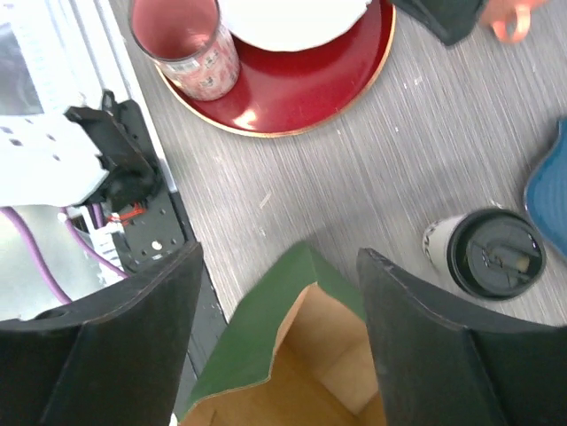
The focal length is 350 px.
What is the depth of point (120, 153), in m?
0.317
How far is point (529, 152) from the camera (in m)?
0.431
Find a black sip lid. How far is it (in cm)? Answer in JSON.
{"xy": [497, 256], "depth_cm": 31.5}
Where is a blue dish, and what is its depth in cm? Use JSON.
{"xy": [546, 188], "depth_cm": 41.8}
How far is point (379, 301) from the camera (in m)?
0.109
